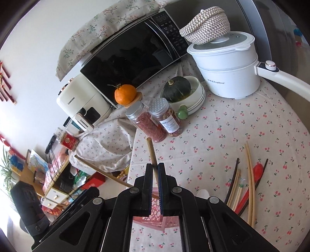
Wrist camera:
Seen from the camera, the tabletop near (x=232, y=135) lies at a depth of 0.27 meters.
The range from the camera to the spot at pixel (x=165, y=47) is 0.41 meters.
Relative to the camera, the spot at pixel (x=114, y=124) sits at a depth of 0.56 meters.
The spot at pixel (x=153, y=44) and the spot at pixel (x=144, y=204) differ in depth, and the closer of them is the spot at pixel (x=144, y=204).
